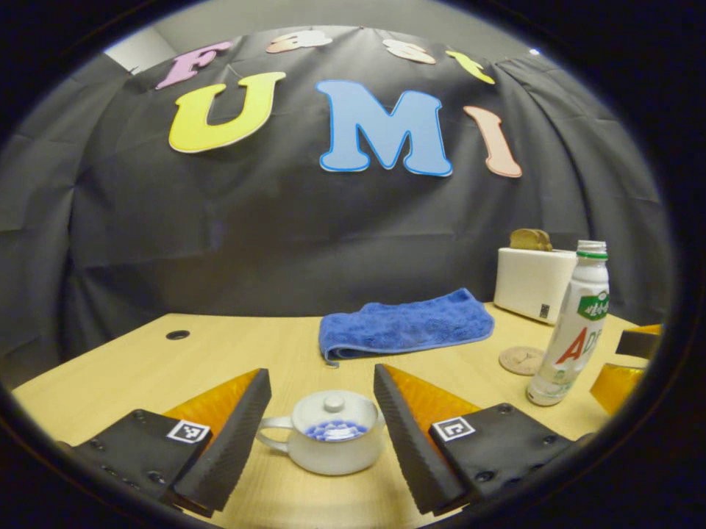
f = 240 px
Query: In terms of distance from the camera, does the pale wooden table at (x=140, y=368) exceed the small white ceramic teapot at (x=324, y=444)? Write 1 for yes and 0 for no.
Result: 1
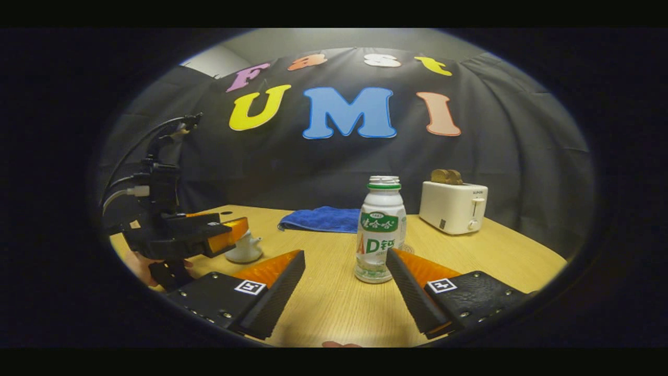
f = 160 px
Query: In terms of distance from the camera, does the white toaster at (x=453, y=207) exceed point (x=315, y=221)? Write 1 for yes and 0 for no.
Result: 0
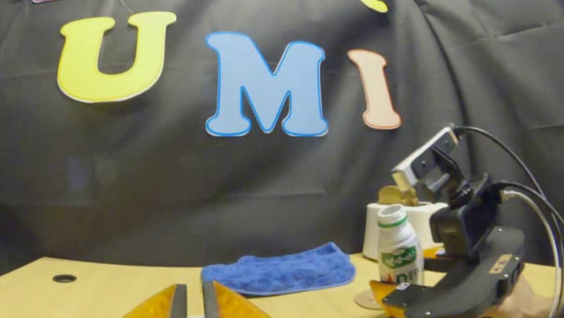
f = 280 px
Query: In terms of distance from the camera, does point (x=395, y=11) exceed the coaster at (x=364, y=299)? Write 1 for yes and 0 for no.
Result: 1
